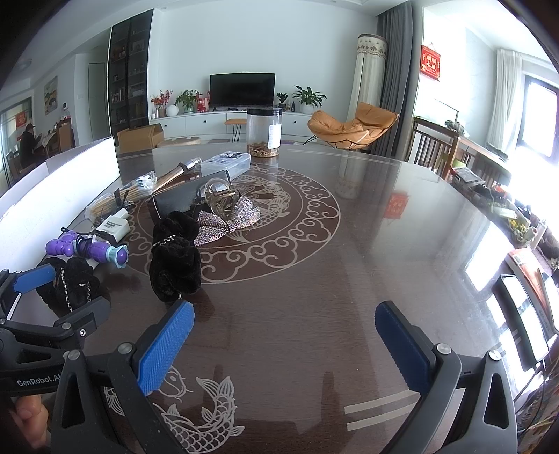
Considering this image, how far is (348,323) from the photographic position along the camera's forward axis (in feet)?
0.552

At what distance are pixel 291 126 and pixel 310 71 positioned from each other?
888mm

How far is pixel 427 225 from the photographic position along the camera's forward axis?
12.35 inches

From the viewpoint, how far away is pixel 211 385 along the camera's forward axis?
118 millimetres

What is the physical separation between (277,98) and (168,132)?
1.633 metres

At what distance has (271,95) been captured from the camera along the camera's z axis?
2438 mm

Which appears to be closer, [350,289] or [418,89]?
[350,289]

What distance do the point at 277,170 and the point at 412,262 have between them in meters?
0.306

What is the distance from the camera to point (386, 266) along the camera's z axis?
0.227 m

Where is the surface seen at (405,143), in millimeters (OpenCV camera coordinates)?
(1446, -1149, 2069)

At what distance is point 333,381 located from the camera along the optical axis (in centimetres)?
12.8

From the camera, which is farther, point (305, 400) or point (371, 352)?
point (371, 352)

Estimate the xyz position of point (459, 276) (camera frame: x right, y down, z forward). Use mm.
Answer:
(244, 50, 219)

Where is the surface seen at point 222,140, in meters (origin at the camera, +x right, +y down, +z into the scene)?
(-0.814, -1.344, 2.603)

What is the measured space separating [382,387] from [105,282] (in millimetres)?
278

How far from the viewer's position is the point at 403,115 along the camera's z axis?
1945mm

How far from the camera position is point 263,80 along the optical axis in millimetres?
2302

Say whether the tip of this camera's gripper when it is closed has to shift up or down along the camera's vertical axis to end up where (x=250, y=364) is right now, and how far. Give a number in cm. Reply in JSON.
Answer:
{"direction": "down", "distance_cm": 5.3}

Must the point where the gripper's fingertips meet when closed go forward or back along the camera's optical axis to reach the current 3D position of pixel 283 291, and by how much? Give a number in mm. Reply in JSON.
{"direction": "forward", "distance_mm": 63}

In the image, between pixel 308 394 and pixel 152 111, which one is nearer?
pixel 308 394

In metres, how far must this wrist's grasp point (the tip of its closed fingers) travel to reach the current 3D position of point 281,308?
0.053

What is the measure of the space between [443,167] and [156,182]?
2.250 m

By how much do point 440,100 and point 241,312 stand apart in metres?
2.981

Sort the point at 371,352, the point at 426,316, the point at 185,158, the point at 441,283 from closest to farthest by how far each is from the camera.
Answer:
the point at 371,352, the point at 426,316, the point at 441,283, the point at 185,158

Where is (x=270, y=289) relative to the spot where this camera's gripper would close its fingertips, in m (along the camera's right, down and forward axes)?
(-0.012, 0.008, 0.064)

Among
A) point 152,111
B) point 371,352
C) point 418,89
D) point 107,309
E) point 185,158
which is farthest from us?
point 152,111

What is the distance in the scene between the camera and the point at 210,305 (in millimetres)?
172
